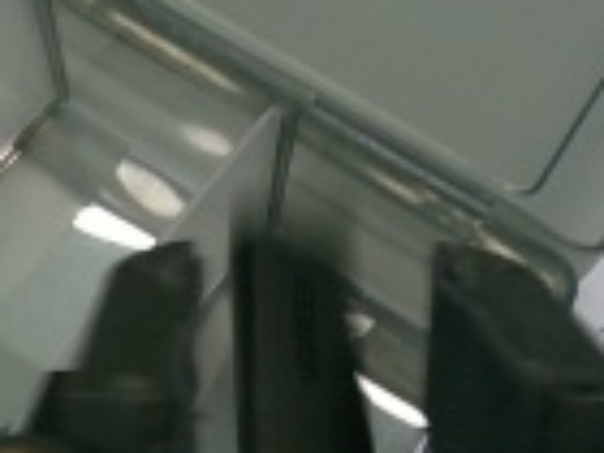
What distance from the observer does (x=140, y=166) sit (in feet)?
0.580

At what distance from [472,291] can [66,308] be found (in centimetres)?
9.0

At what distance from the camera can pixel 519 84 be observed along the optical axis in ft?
0.621

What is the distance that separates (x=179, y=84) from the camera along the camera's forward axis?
0.595ft

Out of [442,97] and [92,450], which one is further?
[442,97]

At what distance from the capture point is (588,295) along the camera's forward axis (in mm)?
176

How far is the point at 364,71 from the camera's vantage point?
18.8cm

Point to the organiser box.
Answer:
[144, 222]

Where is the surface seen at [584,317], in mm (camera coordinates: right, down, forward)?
(51, 17, 174)

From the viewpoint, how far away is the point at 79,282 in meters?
0.165

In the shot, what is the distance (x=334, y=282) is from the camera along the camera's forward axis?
146 mm

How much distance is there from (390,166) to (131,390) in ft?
0.242

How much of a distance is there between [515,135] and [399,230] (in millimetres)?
38

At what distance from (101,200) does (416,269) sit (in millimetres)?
59

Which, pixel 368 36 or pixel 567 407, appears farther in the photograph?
pixel 368 36

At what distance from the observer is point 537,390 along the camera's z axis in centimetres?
7.7

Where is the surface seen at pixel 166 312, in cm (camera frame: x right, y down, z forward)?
(-1.3, 0.8, 9.0)

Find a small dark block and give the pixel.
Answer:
(304, 450)
